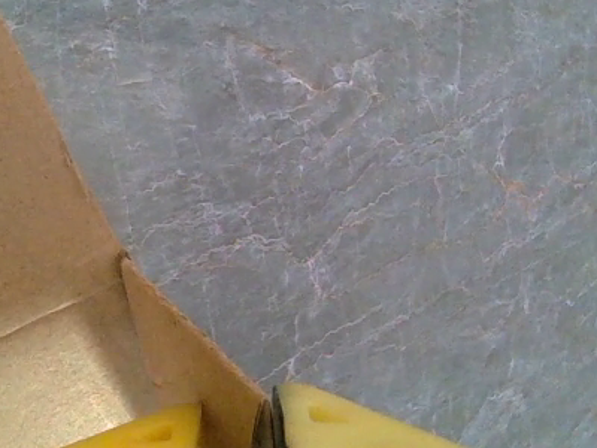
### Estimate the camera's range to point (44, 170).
Depth: 167 mm.

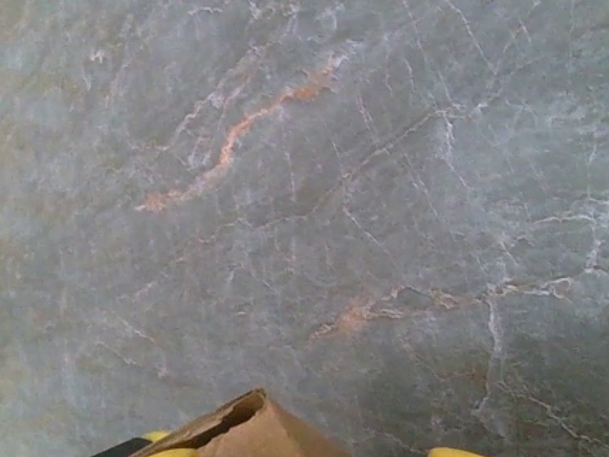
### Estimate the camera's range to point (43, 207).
Depth: 471 mm.

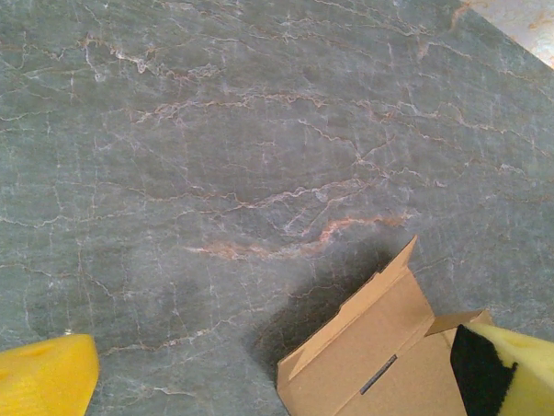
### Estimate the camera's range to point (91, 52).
Depth: 207 mm.

